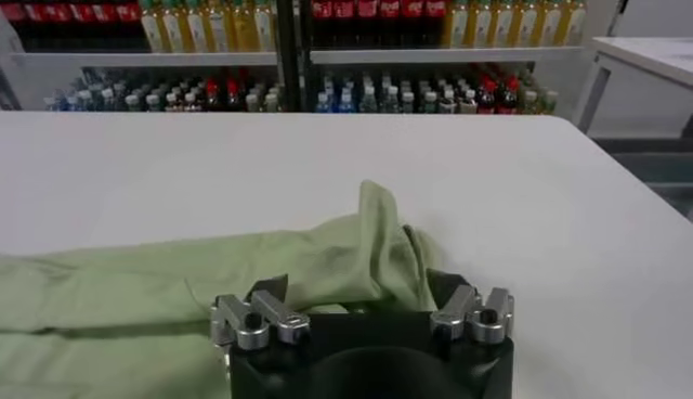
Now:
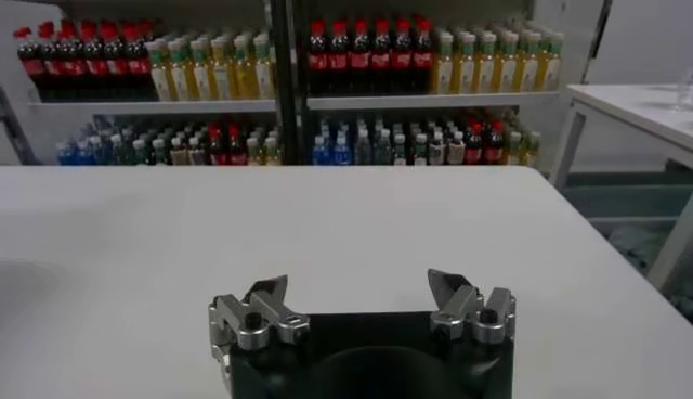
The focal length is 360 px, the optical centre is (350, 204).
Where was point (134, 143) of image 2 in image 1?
[127, 99]
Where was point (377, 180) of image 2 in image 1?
[390, 129]
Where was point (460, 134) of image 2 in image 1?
[472, 93]
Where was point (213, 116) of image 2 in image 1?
[210, 70]
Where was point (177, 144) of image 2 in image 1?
[172, 100]
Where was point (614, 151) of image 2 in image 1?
[629, 115]
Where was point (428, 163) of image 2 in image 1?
hidden
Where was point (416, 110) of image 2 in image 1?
[426, 65]
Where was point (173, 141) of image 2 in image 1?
[168, 97]
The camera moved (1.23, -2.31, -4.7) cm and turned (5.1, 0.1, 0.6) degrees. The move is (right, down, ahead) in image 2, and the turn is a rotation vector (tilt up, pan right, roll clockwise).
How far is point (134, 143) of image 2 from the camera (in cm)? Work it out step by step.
In image 1: (127, 99)
Lens distortion: small
Without the rotation = (127, 99) rotated by (-5.1, -0.1, -0.6) degrees = (130, 135)
Shift in y = 135 − 143 = -8 px, too small to triangulate
Depth ≈ 133.0 cm
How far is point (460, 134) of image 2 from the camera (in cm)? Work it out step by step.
In image 1: (472, 93)
Lens distortion: small
Without the rotation = (472, 93) rotated by (-5.1, -0.1, -0.6) degrees = (468, 126)
Shift in x = 468 − 460 = 8 px, too small to triangulate
Depth ≈ 130.2 cm
